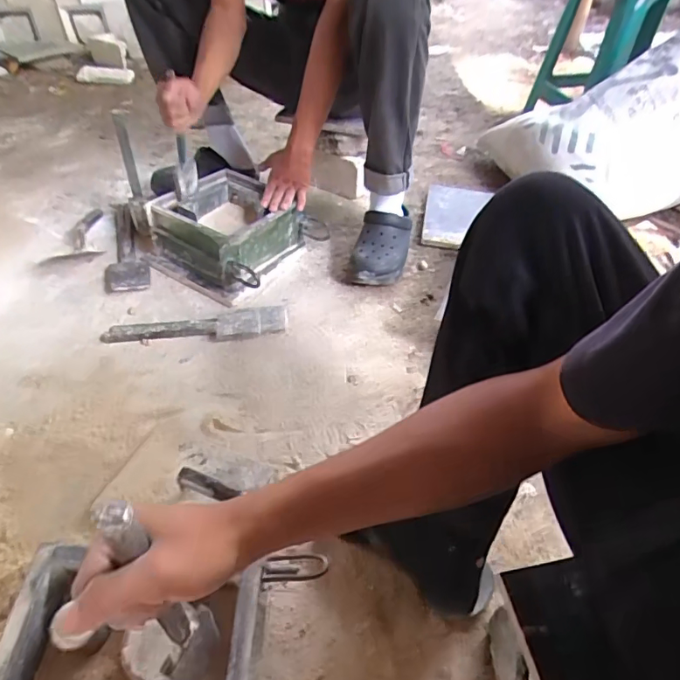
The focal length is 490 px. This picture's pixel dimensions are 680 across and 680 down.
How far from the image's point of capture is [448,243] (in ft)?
3.645

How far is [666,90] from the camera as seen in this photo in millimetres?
1166

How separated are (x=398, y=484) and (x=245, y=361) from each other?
0.548 m

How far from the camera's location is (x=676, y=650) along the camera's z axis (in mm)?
278

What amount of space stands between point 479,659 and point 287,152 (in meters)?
0.902

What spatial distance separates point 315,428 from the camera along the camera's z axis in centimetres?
78.8

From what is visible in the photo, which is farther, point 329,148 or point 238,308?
point 329,148

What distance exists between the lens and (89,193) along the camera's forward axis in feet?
3.913

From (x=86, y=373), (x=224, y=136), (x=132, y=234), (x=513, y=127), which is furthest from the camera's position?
(x=513, y=127)

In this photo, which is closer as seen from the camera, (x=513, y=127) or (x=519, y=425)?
(x=519, y=425)

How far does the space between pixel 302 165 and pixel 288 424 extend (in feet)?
1.883

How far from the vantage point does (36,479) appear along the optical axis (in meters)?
0.706

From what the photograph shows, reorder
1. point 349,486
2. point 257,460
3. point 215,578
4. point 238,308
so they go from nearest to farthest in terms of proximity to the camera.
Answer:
point 215,578, point 349,486, point 257,460, point 238,308

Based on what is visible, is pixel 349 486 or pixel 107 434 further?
pixel 107 434

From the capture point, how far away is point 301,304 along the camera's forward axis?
0.972 m

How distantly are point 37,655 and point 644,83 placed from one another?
5.159ft

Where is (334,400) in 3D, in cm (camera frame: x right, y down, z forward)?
(-1.0, 10.2, 82.4)

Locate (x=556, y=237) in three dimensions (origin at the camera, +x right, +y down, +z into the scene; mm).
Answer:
(190, -90, 432)

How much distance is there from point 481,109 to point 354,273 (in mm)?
1243

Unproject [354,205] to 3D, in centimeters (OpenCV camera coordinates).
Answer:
(3.6, -33.6, 123.0)

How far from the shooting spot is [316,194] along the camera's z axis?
1.217 metres

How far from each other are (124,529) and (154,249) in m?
0.849

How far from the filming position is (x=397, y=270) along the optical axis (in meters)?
1.012
